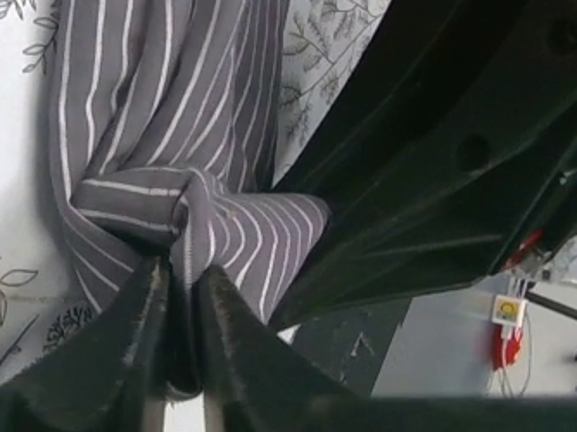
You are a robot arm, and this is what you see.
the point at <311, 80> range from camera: 0.269 m
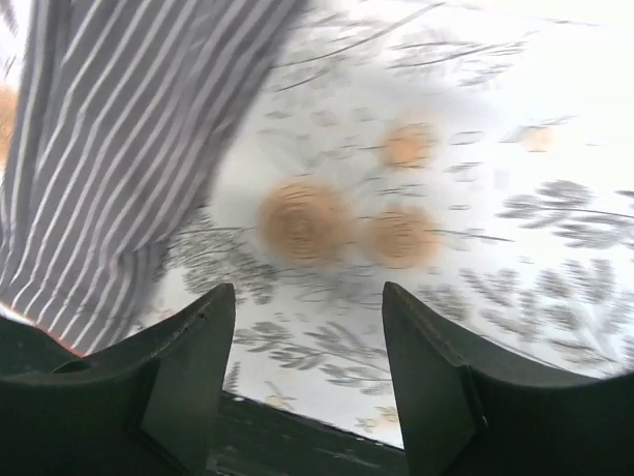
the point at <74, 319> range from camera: 0.205 m
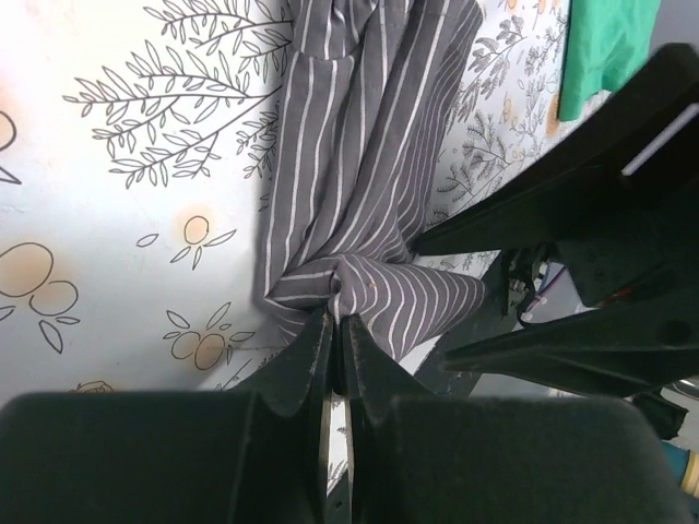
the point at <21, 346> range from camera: 0.097 m
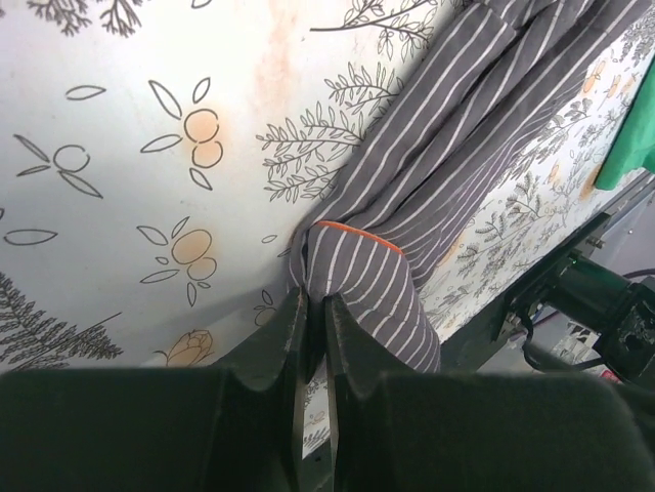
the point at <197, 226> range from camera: 0.119 m
